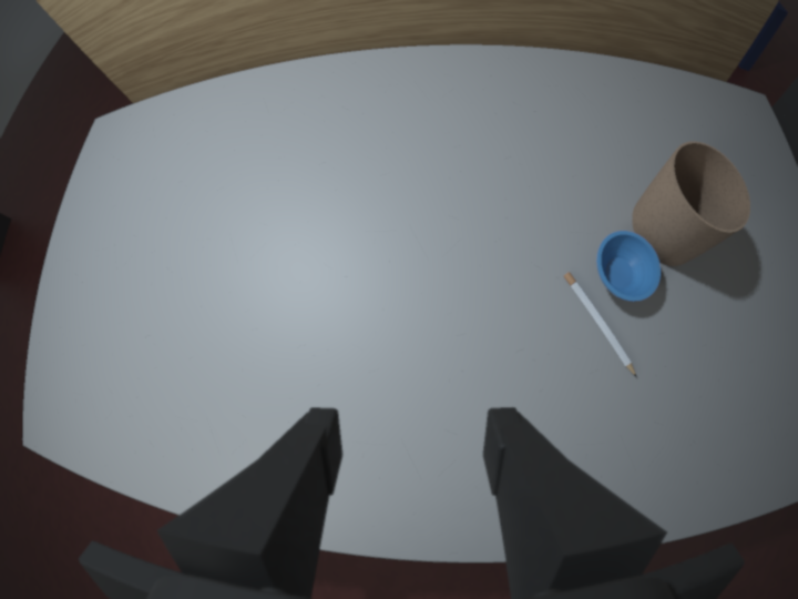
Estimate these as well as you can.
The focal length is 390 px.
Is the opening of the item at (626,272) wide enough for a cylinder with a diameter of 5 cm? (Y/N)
Y

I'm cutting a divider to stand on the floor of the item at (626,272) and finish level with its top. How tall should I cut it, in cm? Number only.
3

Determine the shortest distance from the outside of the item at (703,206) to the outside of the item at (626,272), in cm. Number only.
1

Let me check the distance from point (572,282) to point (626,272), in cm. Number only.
7

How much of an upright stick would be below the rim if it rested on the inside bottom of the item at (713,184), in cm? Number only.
11

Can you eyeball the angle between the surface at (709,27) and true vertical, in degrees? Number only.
0

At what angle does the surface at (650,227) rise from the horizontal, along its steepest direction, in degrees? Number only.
88

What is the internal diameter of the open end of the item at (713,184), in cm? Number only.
10

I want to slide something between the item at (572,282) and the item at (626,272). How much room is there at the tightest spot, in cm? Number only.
2

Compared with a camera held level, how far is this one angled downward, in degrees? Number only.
74

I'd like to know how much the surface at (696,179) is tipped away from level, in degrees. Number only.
89

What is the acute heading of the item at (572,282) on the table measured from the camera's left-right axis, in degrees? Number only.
58

